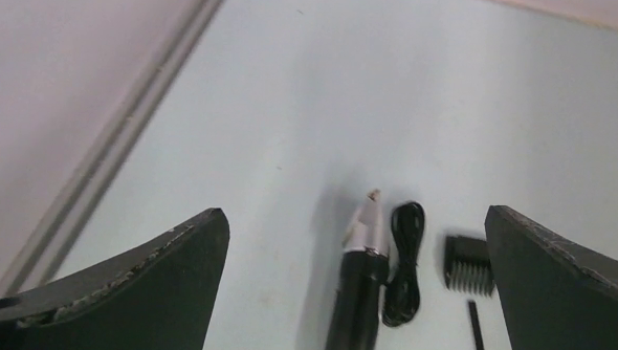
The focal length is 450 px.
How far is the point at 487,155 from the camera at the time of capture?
45.7 centimetres

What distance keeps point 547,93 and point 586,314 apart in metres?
0.50

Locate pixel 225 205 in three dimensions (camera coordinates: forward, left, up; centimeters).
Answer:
(42.6, 7.5, -2.8)

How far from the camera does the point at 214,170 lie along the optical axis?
0.45 metres

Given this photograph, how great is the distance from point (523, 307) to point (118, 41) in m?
0.51

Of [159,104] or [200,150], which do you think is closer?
[200,150]

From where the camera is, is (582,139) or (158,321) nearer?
(158,321)

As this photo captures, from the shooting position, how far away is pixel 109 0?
18.84 inches

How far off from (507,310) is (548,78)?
1.586 ft

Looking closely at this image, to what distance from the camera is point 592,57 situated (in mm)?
539

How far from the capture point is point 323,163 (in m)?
0.45

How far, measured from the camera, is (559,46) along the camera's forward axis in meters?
0.55

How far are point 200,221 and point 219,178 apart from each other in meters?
0.31

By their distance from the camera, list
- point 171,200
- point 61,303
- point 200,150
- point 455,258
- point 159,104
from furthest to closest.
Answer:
point 159,104
point 200,150
point 171,200
point 455,258
point 61,303

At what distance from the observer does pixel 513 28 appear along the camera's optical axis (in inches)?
22.13

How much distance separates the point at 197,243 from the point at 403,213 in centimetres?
29.7

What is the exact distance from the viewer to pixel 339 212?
1.387ft

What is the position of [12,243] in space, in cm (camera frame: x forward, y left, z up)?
(44.2, 26.8, -6.2)

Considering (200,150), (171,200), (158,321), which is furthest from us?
(200,150)

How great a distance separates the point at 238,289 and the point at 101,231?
0.435 ft

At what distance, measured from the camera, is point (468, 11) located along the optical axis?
0.58m

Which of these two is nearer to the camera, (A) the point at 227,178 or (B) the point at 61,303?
(B) the point at 61,303

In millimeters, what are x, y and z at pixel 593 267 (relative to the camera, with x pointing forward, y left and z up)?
(85, -58, -19)
